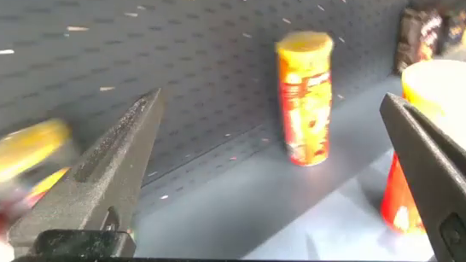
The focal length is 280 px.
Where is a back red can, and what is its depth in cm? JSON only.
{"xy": [305, 100], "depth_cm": 39.5}
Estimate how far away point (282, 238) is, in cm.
36.6
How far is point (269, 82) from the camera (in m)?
0.47
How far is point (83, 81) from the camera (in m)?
0.31
